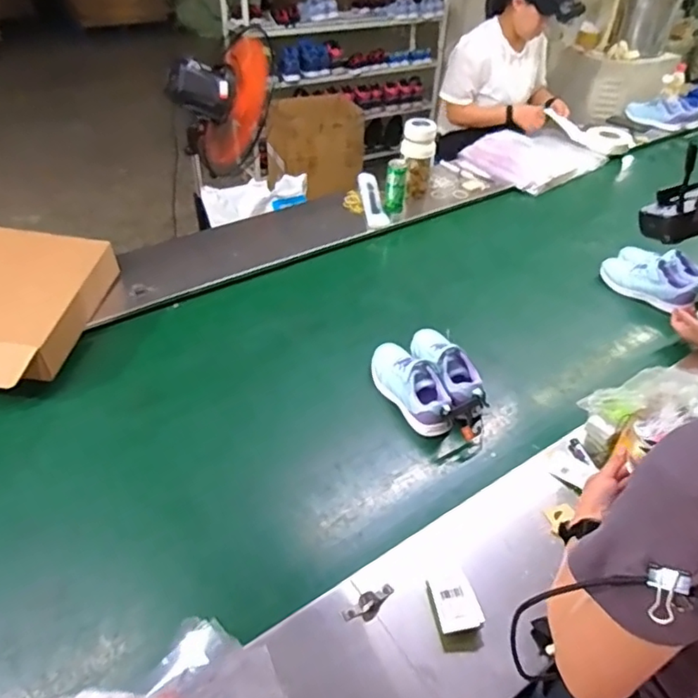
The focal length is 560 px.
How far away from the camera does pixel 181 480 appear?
0.95 m

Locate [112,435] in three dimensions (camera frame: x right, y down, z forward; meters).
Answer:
(-0.424, 0.155, 1.008)

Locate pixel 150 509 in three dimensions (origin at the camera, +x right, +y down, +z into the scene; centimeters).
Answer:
(-31.8, 25.8, 90.1)

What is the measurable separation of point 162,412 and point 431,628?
0.60 m

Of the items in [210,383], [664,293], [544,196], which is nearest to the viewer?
[210,383]

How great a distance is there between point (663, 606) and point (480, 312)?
96.7 centimetres

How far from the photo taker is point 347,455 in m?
1.01

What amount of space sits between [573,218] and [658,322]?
0.45 metres

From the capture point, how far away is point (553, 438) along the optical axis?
3.251ft

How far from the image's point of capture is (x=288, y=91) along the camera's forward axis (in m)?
2.71

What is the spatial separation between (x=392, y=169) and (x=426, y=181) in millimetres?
205

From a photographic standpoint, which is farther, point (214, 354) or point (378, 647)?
point (214, 354)

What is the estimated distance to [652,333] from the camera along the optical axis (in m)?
1.28

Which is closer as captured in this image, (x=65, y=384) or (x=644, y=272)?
(x=65, y=384)

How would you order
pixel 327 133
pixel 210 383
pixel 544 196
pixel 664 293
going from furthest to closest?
pixel 327 133 > pixel 544 196 > pixel 664 293 > pixel 210 383

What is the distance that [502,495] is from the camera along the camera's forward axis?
0.89m

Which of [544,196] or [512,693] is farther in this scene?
[544,196]

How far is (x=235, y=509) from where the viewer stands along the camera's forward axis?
0.91 metres

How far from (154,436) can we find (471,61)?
1.65m

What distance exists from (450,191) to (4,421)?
1.31 meters

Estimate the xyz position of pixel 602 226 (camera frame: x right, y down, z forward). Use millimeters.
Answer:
(720, -348, 1592)

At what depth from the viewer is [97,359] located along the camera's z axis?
115.0 centimetres

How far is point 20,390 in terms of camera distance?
109.5cm
